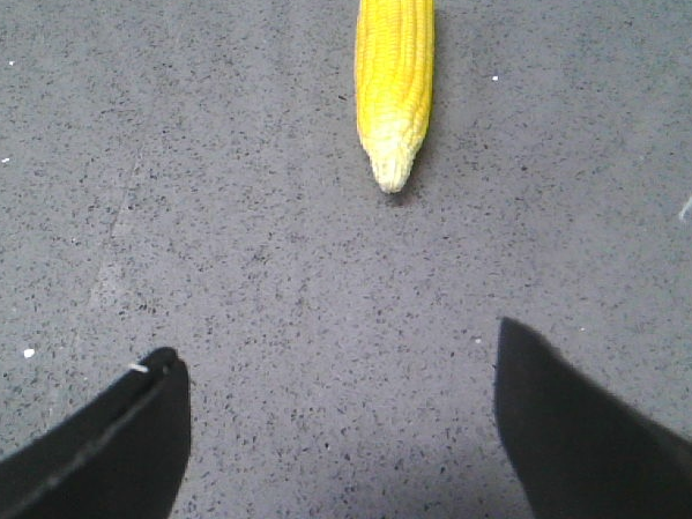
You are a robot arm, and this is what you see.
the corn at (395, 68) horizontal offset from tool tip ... Right by 3.1 centimeters
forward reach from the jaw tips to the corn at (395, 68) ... 24.6 centimeters
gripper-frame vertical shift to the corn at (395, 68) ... Up by 4.1 centimeters
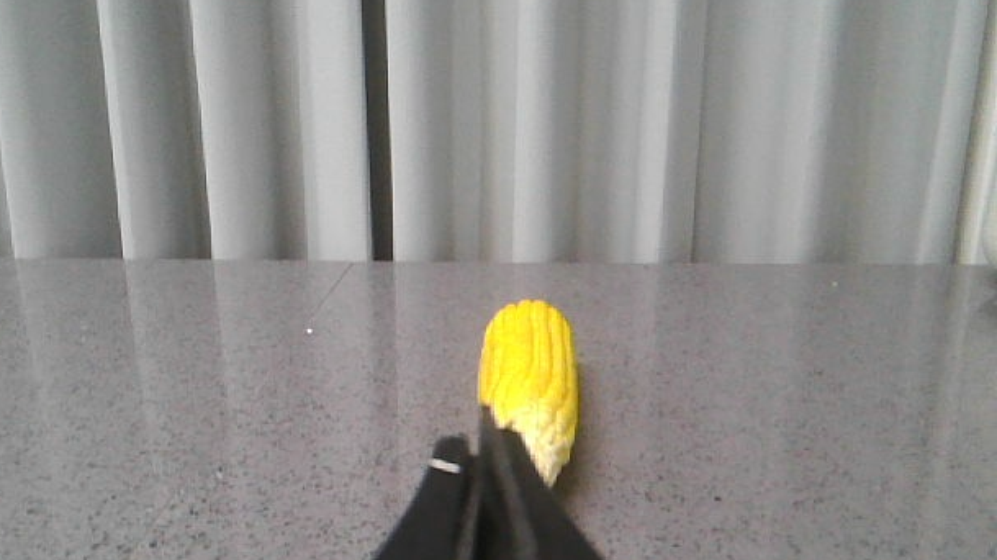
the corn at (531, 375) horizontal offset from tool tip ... Right by 2.4 centimeters
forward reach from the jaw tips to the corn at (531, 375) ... 23.2 centimeters
